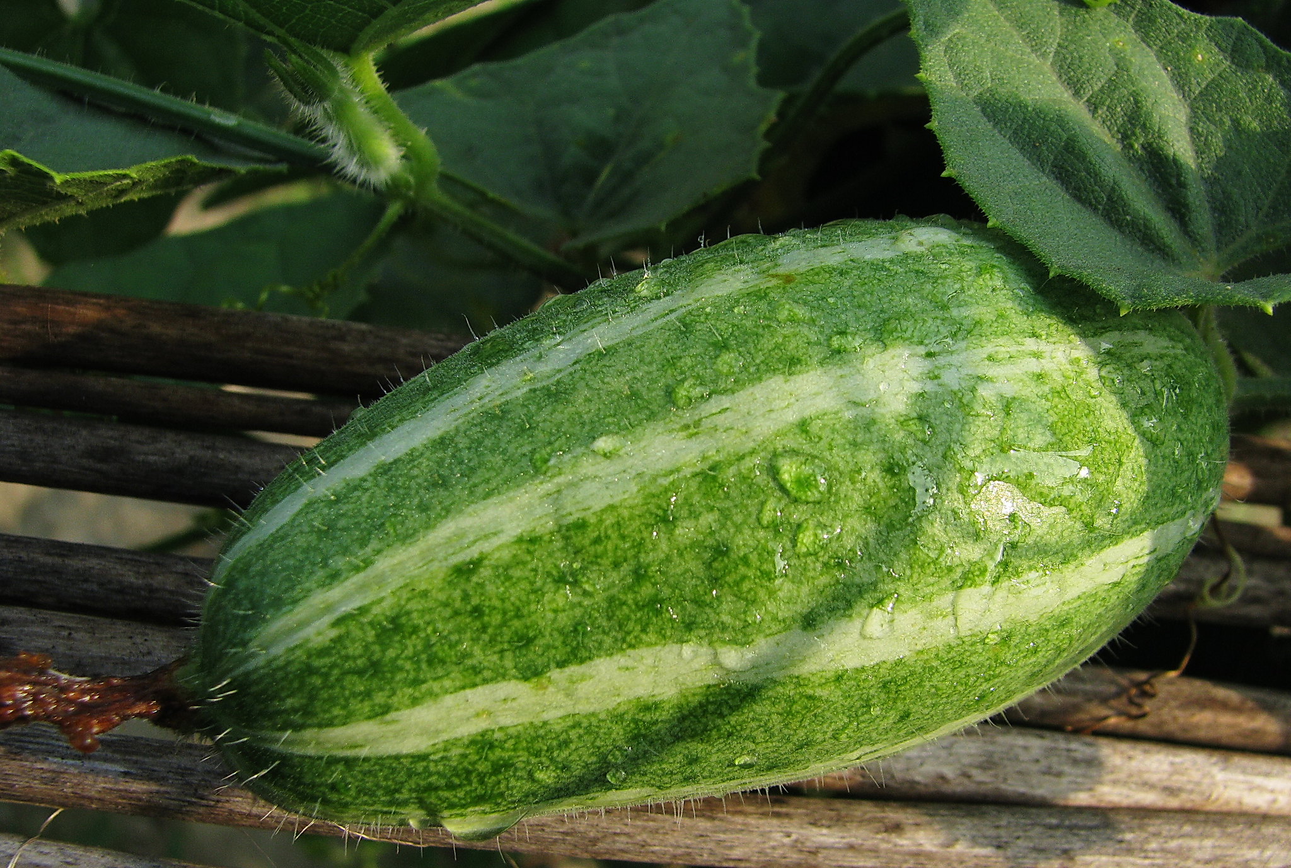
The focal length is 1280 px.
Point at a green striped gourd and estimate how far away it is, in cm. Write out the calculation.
Position in the image: (712, 530)
Edge pixels: (193, 685), (1215, 382)
Size in pixels = √((1215 - 193)² + (685 - 382)²) = 1066 px
Physical size ≈ 8.8 cm
Distance from the camera = focal length · physical size / size in pixels = 1280 · 8.8 / 1066 = 10.6 cm
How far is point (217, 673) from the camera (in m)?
0.11
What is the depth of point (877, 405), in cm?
10.6
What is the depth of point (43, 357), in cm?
13.6
